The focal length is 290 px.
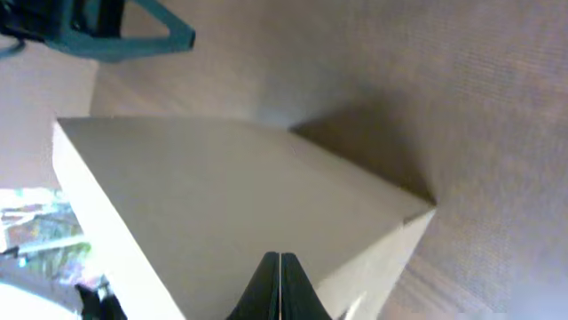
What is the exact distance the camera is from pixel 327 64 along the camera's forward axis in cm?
32.5

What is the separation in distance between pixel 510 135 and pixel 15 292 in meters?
0.56

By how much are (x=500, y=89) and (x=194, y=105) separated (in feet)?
1.39

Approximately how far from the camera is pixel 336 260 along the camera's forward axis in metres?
0.13

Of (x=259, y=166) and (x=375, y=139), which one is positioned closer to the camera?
(x=259, y=166)

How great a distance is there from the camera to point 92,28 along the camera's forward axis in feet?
0.64

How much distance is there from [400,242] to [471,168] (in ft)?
0.31

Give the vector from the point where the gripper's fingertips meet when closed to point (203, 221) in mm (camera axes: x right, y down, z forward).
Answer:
(-34, -7, 32)

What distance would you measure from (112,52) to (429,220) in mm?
277

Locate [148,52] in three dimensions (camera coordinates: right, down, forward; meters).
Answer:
(-0.093, -0.074, 0.200)

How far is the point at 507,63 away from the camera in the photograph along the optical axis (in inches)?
8.71

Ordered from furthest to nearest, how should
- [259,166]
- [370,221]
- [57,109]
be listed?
[57,109] → [259,166] → [370,221]

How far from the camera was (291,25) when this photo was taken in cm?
36.1

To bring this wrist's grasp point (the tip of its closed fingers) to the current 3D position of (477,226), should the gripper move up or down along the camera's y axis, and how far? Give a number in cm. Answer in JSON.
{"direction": "down", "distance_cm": 2.0}

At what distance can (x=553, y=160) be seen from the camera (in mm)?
203

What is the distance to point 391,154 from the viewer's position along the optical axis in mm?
277

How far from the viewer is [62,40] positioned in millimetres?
186

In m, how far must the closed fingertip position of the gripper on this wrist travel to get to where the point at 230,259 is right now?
0.02

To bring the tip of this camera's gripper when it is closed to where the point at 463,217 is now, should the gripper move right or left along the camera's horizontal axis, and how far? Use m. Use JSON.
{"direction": "right", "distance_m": 0.152}

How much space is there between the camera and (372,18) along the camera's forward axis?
292 mm

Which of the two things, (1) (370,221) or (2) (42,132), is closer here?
(1) (370,221)

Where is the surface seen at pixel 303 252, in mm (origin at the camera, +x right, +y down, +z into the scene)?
(10, 41, 126)

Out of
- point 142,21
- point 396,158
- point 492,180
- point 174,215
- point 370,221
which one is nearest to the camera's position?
point 174,215

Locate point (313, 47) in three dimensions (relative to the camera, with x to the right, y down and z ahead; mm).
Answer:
(38, -131, 338)

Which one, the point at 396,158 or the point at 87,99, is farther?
the point at 87,99

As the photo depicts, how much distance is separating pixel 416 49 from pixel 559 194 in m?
0.16

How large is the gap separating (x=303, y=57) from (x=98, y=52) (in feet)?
0.73
